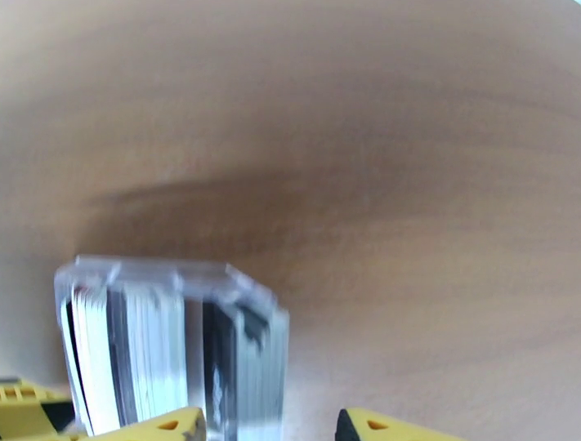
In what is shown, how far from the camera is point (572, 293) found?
0.19m

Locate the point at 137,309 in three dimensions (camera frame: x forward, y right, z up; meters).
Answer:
(0.110, -0.054, -0.031)

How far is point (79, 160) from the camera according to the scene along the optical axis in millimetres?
173

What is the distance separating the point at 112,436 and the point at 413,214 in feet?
0.57

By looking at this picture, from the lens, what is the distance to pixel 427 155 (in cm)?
18.4

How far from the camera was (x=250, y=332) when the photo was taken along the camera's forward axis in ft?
0.34

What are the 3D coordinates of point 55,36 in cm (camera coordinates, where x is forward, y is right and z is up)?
(17.2, -16.8, 13.8)

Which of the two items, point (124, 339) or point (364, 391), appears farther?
point (364, 391)

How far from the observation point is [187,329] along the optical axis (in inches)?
4.51

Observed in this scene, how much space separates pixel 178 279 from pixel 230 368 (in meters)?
0.06

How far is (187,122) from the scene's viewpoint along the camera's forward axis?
17.7 cm

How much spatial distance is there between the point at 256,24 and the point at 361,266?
15.4 centimetres

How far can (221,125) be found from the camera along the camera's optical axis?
0.18 meters

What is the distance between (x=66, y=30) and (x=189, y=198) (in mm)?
165

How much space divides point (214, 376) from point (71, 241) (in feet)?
0.41

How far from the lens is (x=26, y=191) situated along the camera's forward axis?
17.0cm

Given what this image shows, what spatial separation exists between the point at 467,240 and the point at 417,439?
0.479ft

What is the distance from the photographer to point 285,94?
18.0 cm

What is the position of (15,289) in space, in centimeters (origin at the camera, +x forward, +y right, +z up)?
(16.8, -18.4, -4.3)

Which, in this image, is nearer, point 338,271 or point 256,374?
point 256,374
